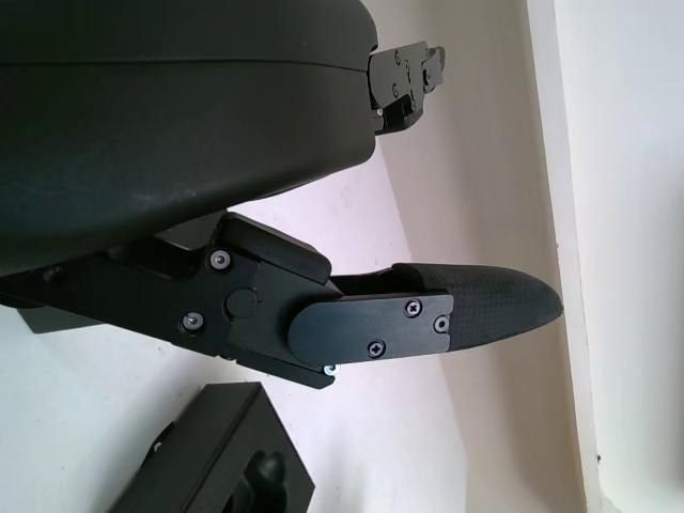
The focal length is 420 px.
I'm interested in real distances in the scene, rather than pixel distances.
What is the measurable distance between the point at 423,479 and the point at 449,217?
0.340 m

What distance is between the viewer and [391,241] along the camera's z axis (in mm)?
511

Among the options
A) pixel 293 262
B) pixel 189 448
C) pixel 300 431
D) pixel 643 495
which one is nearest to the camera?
pixel 293 262

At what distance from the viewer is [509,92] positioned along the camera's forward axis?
16.92 inches

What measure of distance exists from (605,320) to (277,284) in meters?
0.581

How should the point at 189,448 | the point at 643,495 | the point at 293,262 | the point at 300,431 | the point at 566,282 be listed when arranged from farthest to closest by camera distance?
the point at 643,495, the point at 566,282, the point at 300,431, the point at 189,448, the point at 293,262

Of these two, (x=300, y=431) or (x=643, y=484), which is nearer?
(x=300, y=431)

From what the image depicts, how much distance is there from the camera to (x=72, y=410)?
164 mm

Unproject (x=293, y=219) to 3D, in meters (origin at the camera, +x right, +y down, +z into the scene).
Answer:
(-0.036, -0.025, 0.317)

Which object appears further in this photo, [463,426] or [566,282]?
[463,426]

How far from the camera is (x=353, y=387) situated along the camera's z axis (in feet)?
1.278

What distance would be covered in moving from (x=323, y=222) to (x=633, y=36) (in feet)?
1.077

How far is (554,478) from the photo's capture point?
0.739m

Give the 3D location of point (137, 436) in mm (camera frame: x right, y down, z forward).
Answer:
(-92, 83, 188)

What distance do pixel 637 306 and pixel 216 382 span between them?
513 mm

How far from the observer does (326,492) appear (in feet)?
1.067

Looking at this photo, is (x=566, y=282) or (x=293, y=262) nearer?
(x=293, y=262)

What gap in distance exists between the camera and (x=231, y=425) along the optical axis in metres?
0.193

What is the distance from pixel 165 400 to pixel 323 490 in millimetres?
178

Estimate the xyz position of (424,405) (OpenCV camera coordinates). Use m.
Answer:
(0.116, 0.212, 0.579)

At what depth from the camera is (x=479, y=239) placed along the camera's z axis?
0.533 m

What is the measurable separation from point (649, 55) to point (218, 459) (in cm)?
47.4

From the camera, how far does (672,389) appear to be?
556 millimetres
